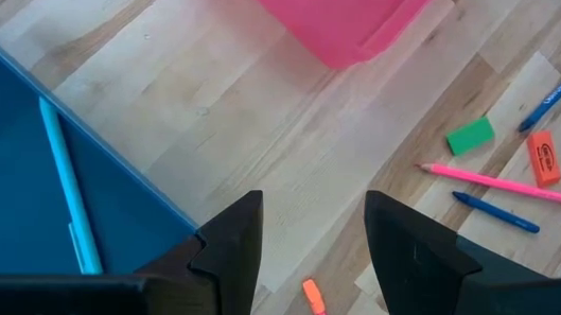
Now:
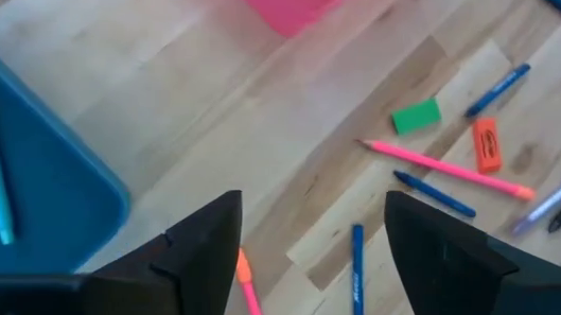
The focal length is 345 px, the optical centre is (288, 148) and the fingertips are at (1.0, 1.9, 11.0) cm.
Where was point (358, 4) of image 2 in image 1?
[405, 31]
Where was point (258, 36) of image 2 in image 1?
[312, 71]
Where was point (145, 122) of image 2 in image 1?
[213, 165]
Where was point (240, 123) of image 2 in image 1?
[301, 158]
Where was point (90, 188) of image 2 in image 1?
[168, 230]
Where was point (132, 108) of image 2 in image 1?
[200, 153]
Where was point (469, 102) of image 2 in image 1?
[521, 116]
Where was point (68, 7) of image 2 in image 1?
[135, 64]
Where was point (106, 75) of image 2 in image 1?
[174, 124]
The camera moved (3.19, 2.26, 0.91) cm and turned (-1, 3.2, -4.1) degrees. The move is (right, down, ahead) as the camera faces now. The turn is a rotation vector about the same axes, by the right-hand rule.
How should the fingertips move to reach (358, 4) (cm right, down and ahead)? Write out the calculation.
Same point in image 1: (405, 31)
Lens distortion: small
With the camera's turn undone = (405, 31) rotated by (1, -3.2, 4.1) degrees = (393, 34)
Parallax in x = 393 - 358 = 35 px
Pixels from centre = 393 - 288 = 105 px
Depth = (focal length × move right - pixels from centre × move ahead) / parallax = (345 × 3.19 - 105 × 0.91) / 35 = (1100.55 - 95.55) / 35 = 1005 / 35 = 28.7 cm
Right of the camera = (x - centre x) × depth / focal length = (358 - 288) × 28.7 / 345 = 5.8 cm
Down from the camera = (y - centre y) × depth / focal length = (4 - 148) × 28.7 / 345 = -12.0 cm
Offset = (right, down, depth) - fingertips = (5.8, -12.0, 28.7) - (1.0, 1.9, 11.0) = (4.8, -13.9, 17.7) cm
Would closing now pinch that exact spot? no
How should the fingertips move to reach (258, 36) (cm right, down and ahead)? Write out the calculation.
Same point in image 1: (312, 71)
Lens distortion: small
With the camera's turn undone = (312, 71) rotated by (1, -3.2, 4.1) degrees = (298, 66)
Parallax in x = 298 - 258 = 40 px
Pixels from centre = 298 - 288 = 10 px
Depth = (focal length × move right - pixels from centre × move ahead) / parallax = (345 × 3.19 - 10 × 0.91) / 40 = (1100.55 - 9.1) / 40 = 1091.45 / 40 = 27.3 cm
Right of the camera = (x - centre x) × depth / focal length = (258 - 288) × 27.3 / 345 = -2.4 cm
Down from the camera = (y - centre y) × depth / focal length = (36 - 148) × 27.3 / 345 = -8.9 cm
Offset = (right, down, depth) - fingertips = (-2.4, -8.9, 27.3) - (1.0, 1.9, 11.0) = (-3.4, -10.8, 16.3) cm
Would closing now pinch that exact spot? no
